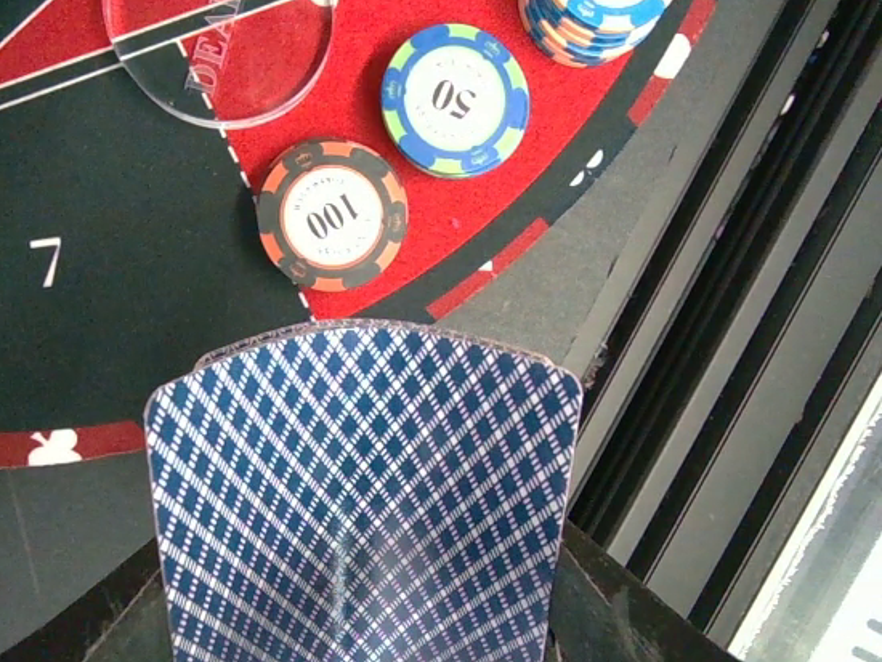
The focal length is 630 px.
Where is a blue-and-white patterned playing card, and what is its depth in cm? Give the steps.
Position in the image: (360, 478)
Endpoints: (156, 515), (563, 515)
Span in the image = 563 - 156 = 407 px
True span ≈ 4.9 cm
Distance = focal length × true span / span in the image = 630 × 4.9 / 407 = 7.6 cm
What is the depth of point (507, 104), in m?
0.17
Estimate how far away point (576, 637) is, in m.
0.07
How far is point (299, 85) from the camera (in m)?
0.17
